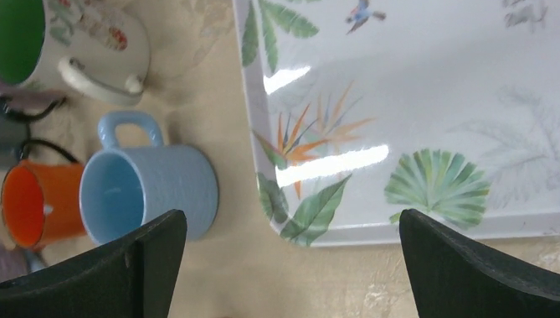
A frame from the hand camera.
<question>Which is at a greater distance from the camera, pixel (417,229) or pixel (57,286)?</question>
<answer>pixel (417,229)</answer>
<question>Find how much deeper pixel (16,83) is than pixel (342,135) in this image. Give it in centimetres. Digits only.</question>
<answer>5.6</answer>
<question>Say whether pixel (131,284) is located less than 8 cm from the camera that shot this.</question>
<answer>Nope.</answer>
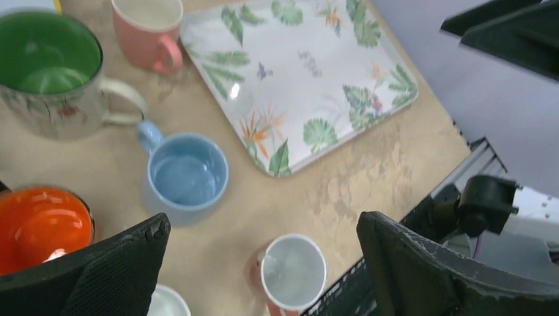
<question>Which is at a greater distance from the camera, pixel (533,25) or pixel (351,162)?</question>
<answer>pixel (351,162)</answer>
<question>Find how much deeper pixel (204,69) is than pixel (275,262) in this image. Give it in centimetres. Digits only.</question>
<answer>7.1</answer>
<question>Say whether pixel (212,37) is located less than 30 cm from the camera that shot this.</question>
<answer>Nope.</answer>
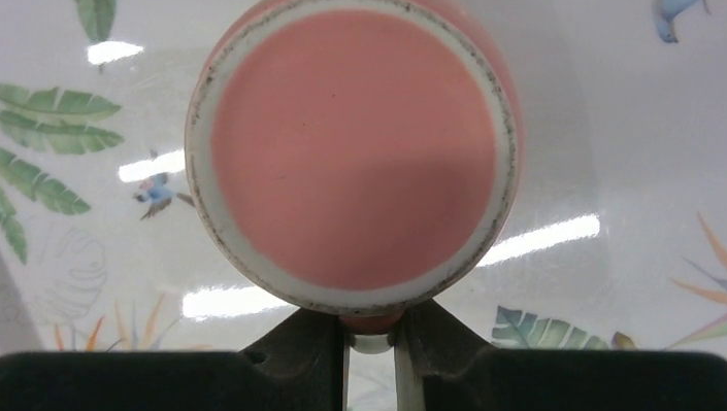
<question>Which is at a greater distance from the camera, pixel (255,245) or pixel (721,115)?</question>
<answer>pixel (721,115)</answer>
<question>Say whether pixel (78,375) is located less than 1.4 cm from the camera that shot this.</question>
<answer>Nope.</answer>
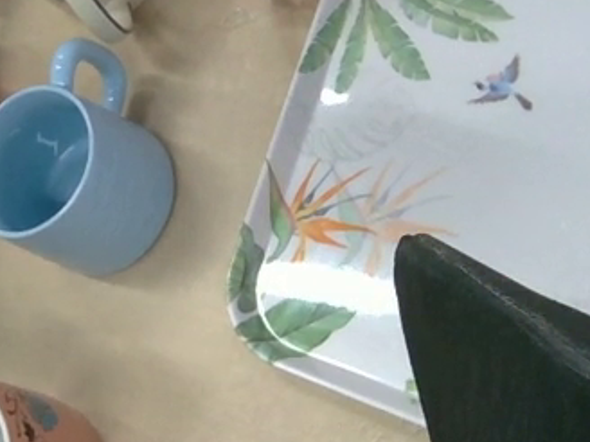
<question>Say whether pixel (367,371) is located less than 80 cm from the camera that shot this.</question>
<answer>Yep.</answer>
